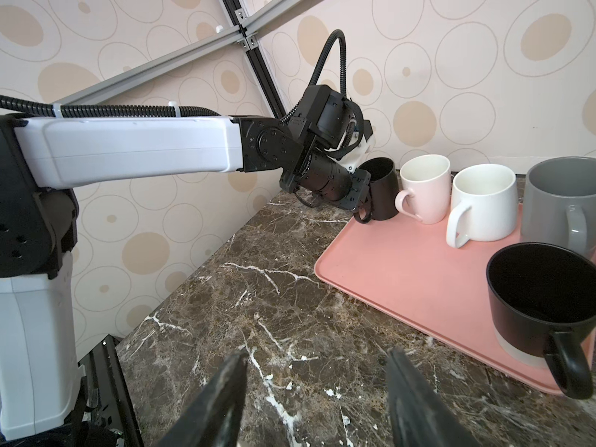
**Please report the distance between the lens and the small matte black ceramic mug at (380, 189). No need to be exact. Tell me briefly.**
Roughly 48 cm from the viewpoint.

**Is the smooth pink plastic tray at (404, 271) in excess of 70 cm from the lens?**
no

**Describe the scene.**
A white and black robot arm reaches over a dark marbled surface toward a group of mugs. The mugs are black, pink, white and grey, and most of them stand on a pink tray. Behind them is a pale patterned wall with metal framing in the corner.

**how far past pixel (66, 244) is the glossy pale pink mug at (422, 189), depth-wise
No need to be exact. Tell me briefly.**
That's about 11 cm.

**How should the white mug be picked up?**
Grip it by its handle or gently around its body, keep it upright, and avoid knocking the mugs beside it.

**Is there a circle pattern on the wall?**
Yes, the wall is covered with a pattern of circles.

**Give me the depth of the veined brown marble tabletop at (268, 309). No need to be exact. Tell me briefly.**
It's about 48 cm away.

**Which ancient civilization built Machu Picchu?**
Machu Picchu was built by the Inca civilization in the 15th century.

